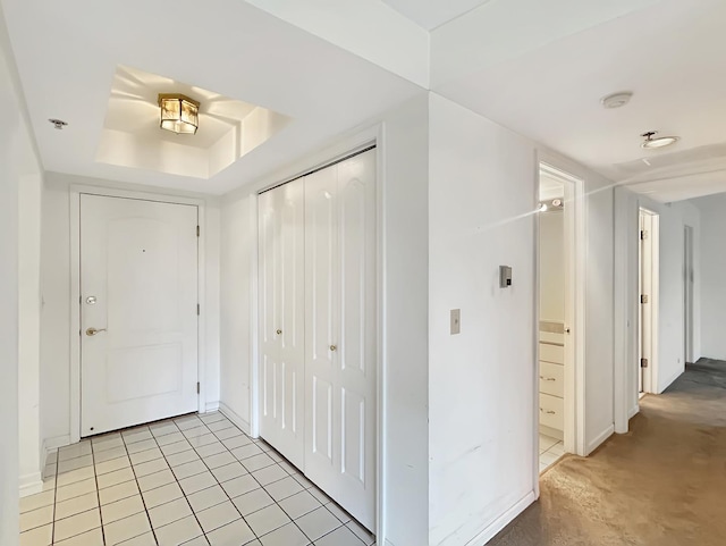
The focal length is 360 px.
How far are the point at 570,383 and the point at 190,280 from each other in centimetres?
336

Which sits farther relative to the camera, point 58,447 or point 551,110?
point 58,447

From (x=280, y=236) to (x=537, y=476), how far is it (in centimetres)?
229

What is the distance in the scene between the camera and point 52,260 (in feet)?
9.33

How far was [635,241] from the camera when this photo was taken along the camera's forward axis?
3.31m

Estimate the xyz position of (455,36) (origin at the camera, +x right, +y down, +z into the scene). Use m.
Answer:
(0.36, -0.92, 1.41)

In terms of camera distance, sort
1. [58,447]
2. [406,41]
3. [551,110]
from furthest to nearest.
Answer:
[58,447] > [551,110] > [406,41]

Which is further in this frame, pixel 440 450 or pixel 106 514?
pixel 106 514

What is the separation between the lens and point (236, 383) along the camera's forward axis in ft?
10.8

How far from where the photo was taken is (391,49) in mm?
1369

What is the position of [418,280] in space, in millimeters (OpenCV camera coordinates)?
(241, 35, 1594)

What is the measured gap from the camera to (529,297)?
2123 mm

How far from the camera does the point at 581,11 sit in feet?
3.65

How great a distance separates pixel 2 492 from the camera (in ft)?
3.77

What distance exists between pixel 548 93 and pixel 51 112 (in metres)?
2.27

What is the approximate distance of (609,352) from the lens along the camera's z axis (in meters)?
3.00

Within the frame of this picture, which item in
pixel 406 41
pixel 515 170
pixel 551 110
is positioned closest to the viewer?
pixel 406 41

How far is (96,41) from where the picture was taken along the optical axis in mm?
1201

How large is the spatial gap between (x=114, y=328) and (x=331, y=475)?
2.27 metres

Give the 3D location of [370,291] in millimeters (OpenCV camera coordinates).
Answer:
(39, 95, 1896)

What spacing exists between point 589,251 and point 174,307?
11.6 feet

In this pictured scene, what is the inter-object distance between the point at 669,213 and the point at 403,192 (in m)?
4.53

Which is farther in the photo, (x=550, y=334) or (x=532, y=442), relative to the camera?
(x=550, y=334)
